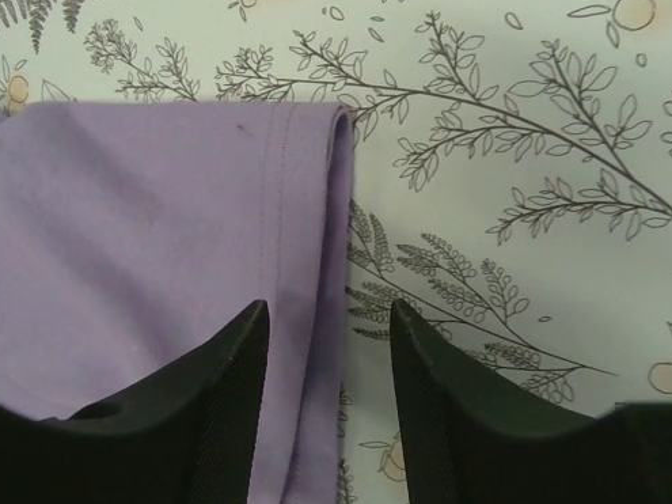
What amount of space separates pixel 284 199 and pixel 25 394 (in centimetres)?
14.4

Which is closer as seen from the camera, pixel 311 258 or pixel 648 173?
pixel 648 173

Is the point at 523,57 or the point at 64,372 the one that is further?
the point at 64,372

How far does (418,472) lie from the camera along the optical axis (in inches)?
3.83

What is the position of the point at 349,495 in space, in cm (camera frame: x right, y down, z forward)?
(0.4, 7.5, 16.6)

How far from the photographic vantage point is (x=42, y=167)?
200mm

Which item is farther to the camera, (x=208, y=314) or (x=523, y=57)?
(x=208, y=314)

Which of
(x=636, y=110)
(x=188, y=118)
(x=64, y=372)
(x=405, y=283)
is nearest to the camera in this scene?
(x=636, y=110)

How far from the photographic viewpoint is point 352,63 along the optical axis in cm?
15.4

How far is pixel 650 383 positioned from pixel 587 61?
8.2 cm

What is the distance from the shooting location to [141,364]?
0.626 ft

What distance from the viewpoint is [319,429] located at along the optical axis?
163 millimetres

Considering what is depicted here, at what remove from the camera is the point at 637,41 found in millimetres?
127

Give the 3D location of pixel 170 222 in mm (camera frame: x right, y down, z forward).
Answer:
(-56, -10, 181)

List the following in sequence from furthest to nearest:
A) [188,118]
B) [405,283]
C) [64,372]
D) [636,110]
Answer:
[64,372], [188,118], [405,283], [636,110]

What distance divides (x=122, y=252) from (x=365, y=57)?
4.21 inches

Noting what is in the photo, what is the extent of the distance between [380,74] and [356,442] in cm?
11.0

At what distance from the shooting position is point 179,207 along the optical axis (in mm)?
180

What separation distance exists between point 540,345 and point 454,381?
63 mm

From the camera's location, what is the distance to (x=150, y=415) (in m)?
0.072

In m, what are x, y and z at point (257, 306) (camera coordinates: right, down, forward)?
(-0.020, 0.014, 0.138)

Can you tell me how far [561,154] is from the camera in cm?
13.6

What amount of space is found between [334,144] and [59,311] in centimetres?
13.0
